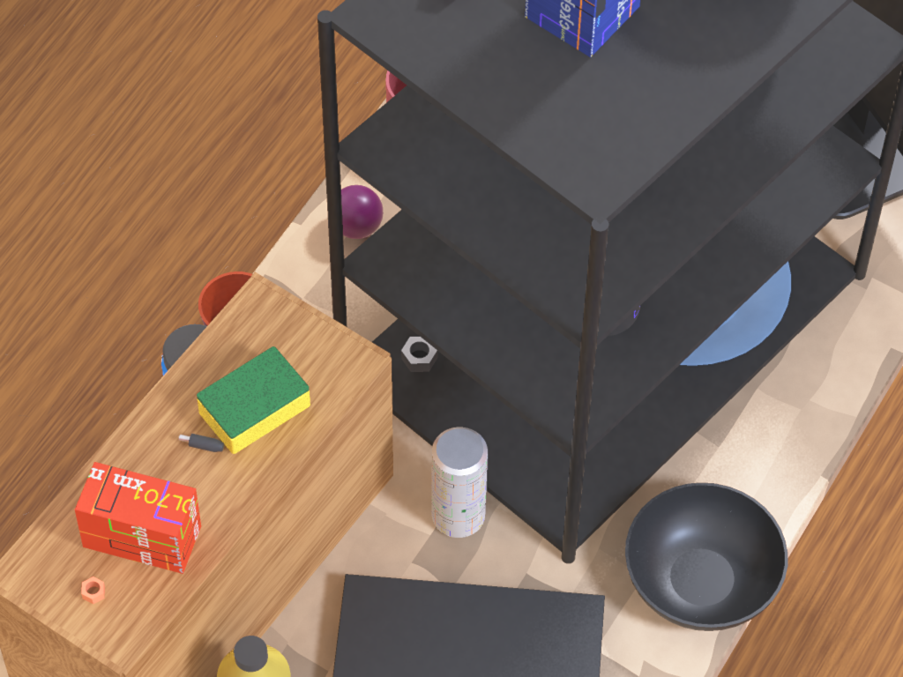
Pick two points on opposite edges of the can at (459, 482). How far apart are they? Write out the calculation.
Physical span ≈ 5.2 cm
Edges: (432, 482), (486, 483)
Span in the image = √((486 − 432)² + (483 − 482)²) = 54 px
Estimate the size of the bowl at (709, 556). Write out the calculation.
Physical span ≈ 15.6 cm
Edges: (625, 556), (787, 556)
Span in the image = 787 − 625 = 162 px
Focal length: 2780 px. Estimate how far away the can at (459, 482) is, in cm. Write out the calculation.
Distance = focal length × physical span ÷ span in the image = 2780 × 5.2 ÷ 54 = 267.7 cm
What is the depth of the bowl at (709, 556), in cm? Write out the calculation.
Distance = focal length × physical span ÷ span in the image = 2780 × 15.6 ÷ 162 = 267.7 cm
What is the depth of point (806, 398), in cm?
283.0
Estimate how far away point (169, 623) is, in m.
2.445
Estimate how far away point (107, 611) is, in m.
2.447
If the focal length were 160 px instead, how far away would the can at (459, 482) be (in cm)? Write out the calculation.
Distance = focal length × physical span ÷ span in the image = 160 × 5.2 ÷ 54 = 15.4 cm
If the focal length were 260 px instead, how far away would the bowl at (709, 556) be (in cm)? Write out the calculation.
Distance = focal length × physical span ÷ span in the image = 260 × 15.6 ÷ 162 = 25.0 cm
